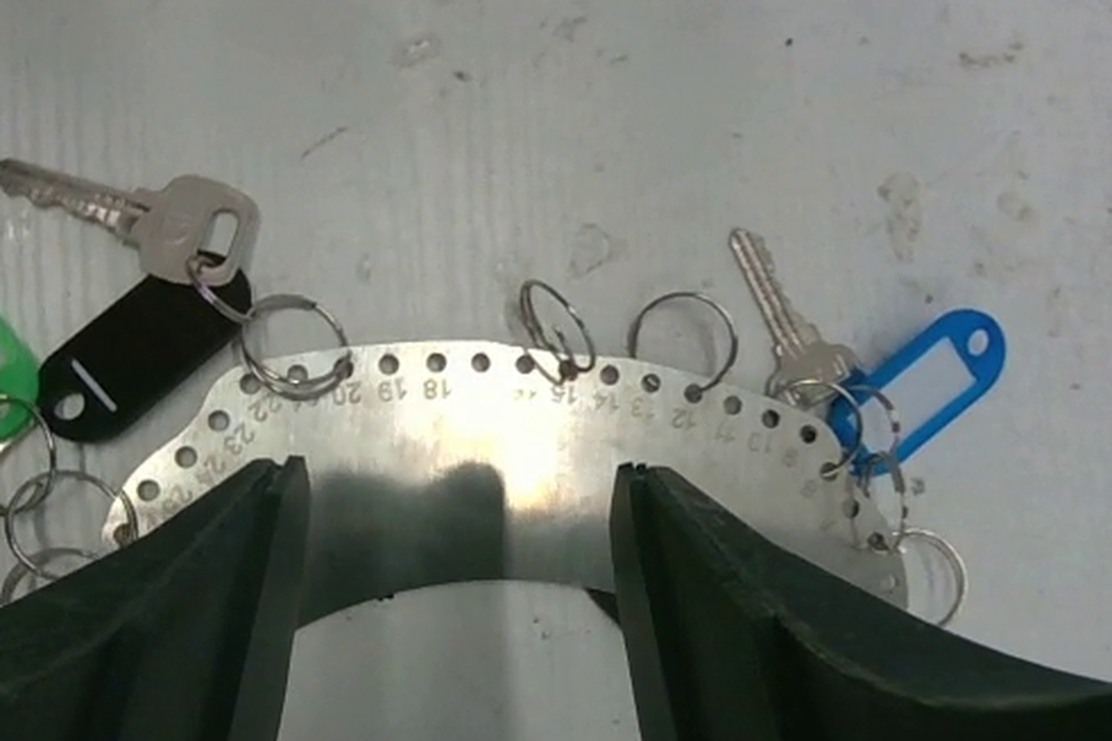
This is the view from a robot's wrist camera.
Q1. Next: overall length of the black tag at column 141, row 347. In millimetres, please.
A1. around 39 mm

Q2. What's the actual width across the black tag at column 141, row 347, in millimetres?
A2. around 20 mm

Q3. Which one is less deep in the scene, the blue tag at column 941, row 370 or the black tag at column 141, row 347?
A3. the black tag

